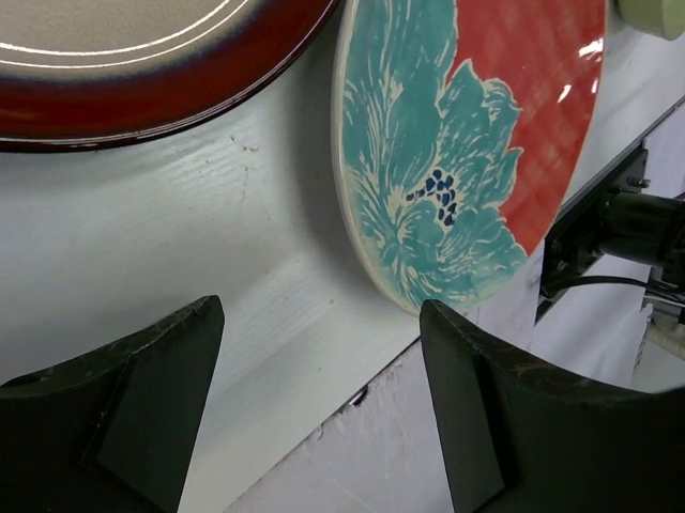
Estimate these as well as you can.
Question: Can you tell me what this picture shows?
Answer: An open black gripper is above a white tabletop holding a plate with a dark red rim and a red and teal plate with a flower design, with part of a green object at the top right and black equipment beside the table.

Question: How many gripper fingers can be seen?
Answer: Two gripper fingers can be seen.

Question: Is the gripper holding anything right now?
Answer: No, its two dark fingers are open with nothing gripped between them.

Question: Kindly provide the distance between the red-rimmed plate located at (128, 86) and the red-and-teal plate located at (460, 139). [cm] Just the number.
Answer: 16.3

